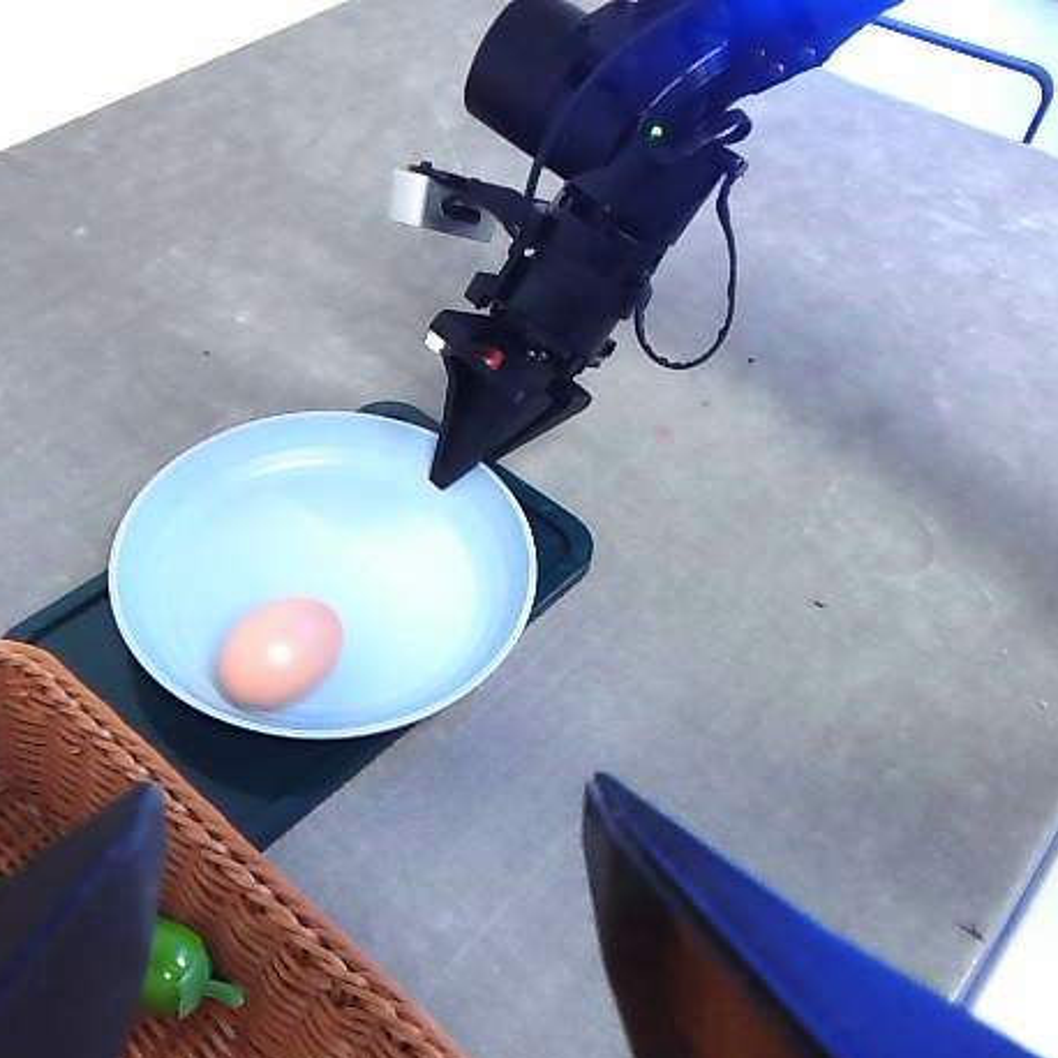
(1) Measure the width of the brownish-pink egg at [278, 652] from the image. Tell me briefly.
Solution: Maybe 60 mm.
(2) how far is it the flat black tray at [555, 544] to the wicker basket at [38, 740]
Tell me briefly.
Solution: Somewhere around 272 mm.
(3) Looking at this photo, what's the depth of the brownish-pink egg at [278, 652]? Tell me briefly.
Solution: 455 mm, roughly.
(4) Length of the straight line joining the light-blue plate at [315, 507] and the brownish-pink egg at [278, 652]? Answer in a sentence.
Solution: The distance is about 124 mm.
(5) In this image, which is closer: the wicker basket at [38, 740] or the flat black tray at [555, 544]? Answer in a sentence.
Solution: It's the wicker basket.
